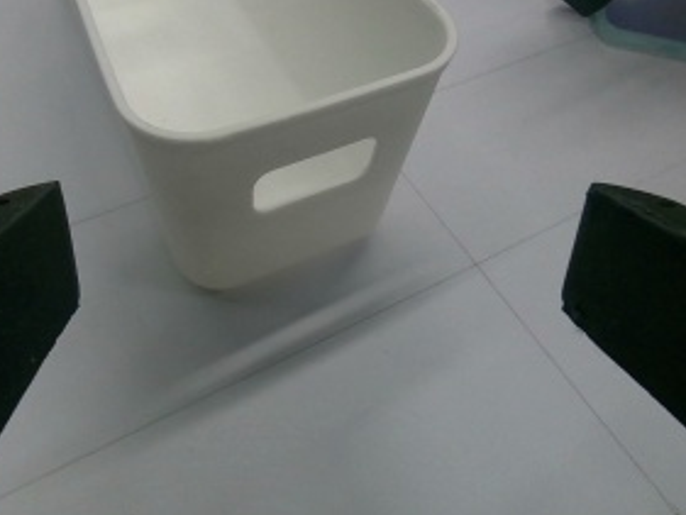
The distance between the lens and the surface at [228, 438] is 180 mm.
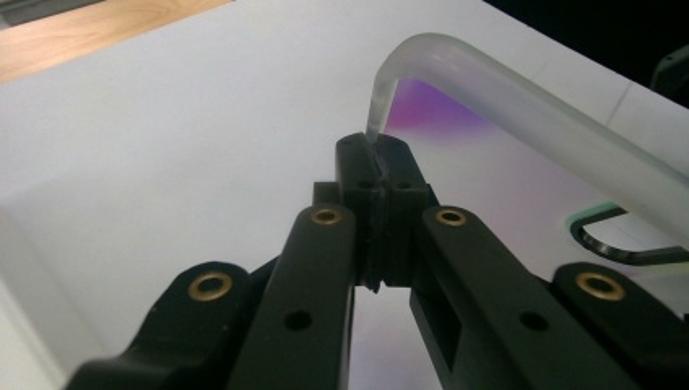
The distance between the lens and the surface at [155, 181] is 249 mm.
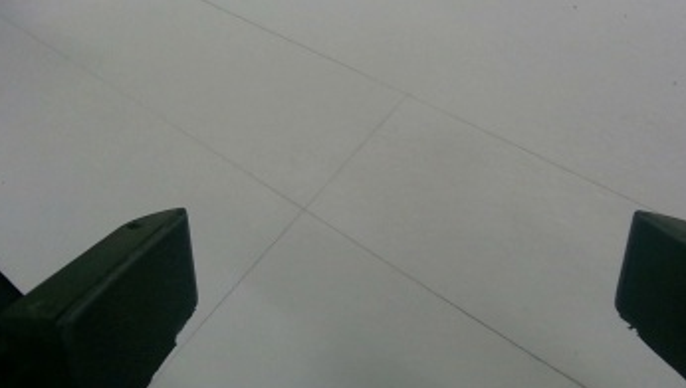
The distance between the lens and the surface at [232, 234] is 212 mm.
